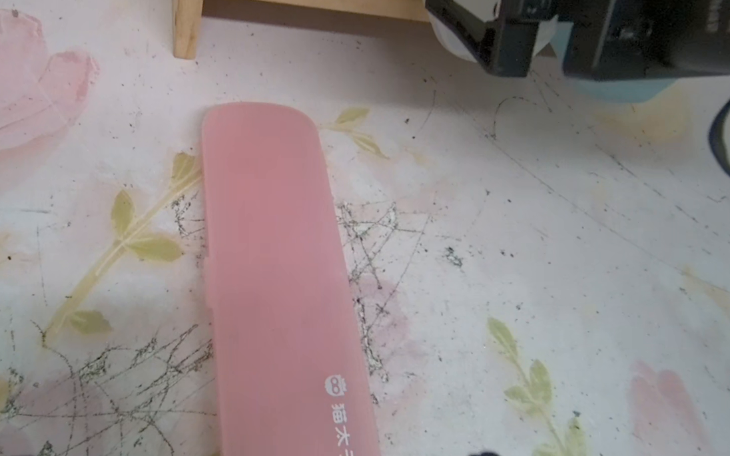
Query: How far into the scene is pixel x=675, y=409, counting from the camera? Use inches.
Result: Estimated at 13 in.
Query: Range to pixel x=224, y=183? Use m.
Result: 0.24 m or so.
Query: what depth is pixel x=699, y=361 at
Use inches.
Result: Approximately 14 in.
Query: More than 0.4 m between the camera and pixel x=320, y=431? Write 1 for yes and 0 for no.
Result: 0
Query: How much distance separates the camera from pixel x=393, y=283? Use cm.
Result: Approximately 28 cm.
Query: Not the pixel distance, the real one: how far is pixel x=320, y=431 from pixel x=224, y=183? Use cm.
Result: They're about 13 cm apart.
